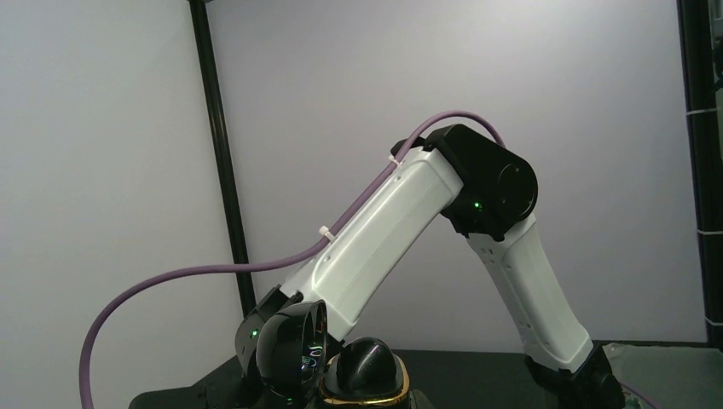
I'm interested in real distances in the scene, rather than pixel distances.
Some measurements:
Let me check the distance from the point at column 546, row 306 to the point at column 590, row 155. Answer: Approx. 0.434 meters.
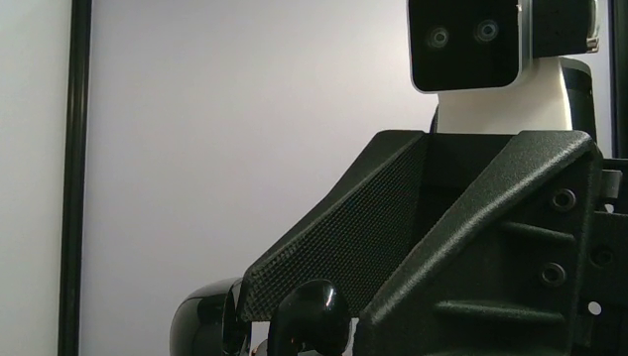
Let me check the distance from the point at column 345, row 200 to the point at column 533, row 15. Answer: Approx. 0.097 meters.
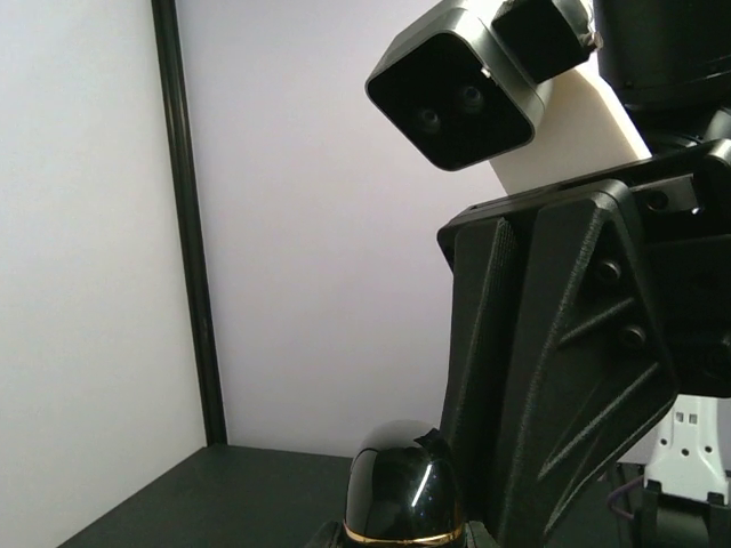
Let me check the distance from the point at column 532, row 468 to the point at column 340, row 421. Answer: Approx. 0.821 meters.
